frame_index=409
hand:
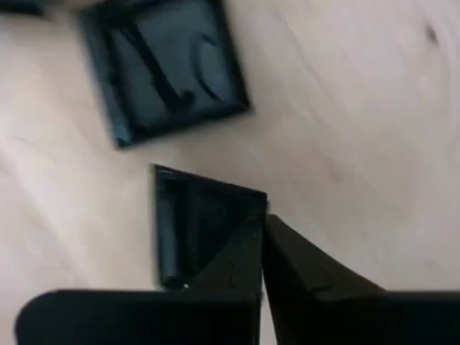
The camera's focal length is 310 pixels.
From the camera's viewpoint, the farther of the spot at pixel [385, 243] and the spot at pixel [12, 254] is the spot at pixel [12, 254].
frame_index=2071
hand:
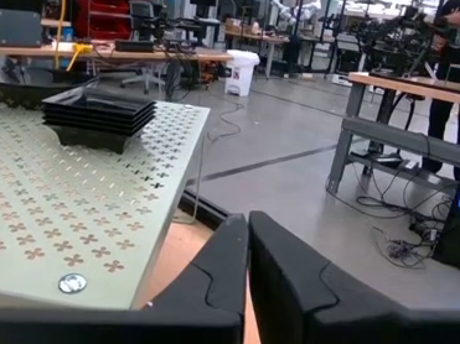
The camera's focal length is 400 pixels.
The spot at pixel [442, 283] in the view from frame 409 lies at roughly 143 mm from the camera.
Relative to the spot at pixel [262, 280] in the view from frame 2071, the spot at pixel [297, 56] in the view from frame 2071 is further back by 4992 mm.
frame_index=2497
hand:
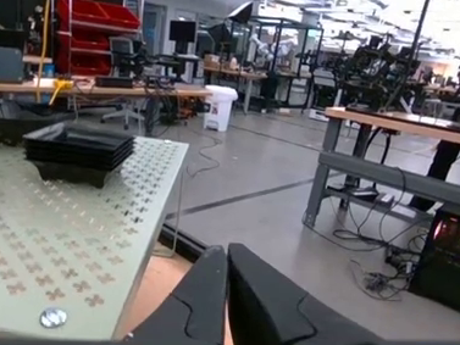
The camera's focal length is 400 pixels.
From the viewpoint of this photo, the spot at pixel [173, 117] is 4724 mm away.
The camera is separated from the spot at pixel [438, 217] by 2256 mm.
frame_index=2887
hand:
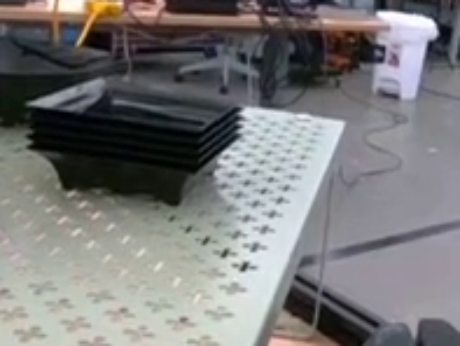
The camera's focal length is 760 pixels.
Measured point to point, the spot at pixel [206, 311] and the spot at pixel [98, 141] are 103 mm apart.
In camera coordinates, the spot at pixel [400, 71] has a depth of 4568 mm.
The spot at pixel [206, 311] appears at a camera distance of 197 mm.
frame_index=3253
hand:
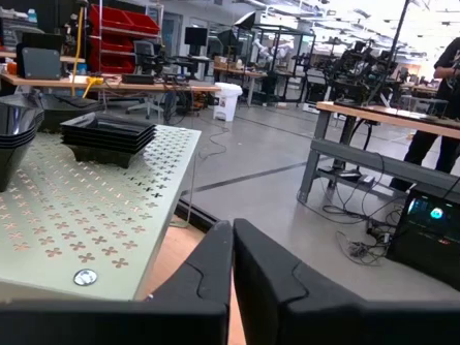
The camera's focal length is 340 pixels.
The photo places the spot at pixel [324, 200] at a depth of 3043 mm.
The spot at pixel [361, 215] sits 2835 mm from the camera.
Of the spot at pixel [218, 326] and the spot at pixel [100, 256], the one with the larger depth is the spot at pixel [100, 256].
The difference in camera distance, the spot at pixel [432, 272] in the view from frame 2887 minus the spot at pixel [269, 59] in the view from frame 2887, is -1320 mm.
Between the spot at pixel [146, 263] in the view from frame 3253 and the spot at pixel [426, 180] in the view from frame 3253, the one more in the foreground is the spot at pixel [146, 263] in the view from frame 3253.
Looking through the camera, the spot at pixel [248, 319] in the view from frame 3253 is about 83 mm away.
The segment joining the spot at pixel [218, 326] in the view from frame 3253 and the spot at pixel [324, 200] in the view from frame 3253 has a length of 3129 mm.
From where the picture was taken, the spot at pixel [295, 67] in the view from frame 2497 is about 5146 mm away.
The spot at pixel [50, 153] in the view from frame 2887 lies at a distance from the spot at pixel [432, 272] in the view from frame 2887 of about 2478 mm.
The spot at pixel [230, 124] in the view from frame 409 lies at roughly 144 mm from the camera.
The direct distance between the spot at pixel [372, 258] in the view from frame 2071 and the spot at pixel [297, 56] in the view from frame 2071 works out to 3479 mm.
